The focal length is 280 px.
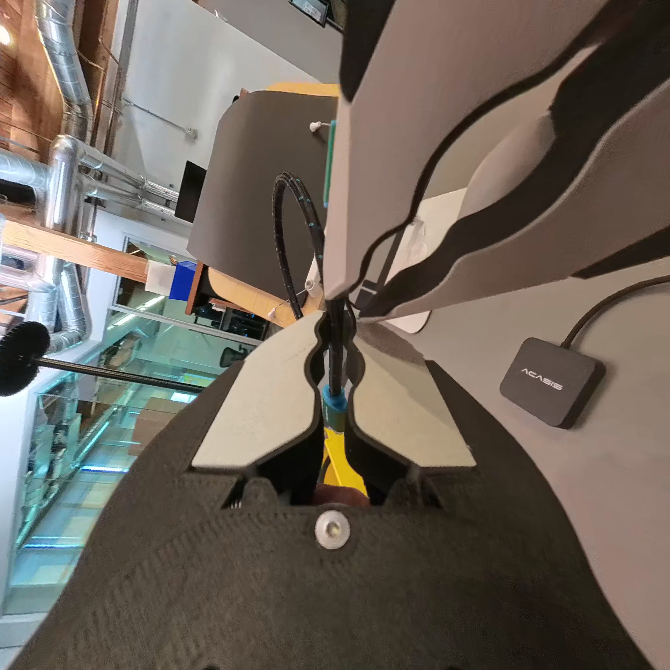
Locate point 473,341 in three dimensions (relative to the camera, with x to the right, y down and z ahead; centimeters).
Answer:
(16.2, 0.8, 33.0)

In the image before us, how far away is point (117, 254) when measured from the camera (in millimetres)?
2374

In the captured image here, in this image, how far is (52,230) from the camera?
2308mm

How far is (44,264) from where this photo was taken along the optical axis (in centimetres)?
242.7

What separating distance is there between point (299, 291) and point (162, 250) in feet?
13.61

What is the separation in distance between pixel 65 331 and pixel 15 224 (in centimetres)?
127.9

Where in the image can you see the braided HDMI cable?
(335, 357)

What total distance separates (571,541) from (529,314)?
0.28 m

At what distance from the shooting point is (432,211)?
47.4 centimetres

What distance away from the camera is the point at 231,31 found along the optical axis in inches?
141.04

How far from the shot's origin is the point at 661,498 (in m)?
0.17

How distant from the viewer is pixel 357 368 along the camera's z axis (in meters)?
0.10

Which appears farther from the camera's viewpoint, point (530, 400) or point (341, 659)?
point (530, 400)

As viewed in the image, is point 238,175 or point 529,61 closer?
point 529,61

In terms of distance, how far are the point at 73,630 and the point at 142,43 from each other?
5.40m

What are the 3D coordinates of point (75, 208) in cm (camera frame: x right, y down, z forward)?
(-232.3, -112.8, 251.3)

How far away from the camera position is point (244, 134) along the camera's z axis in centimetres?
46.9

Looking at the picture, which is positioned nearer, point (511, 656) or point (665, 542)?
point (511, 656)
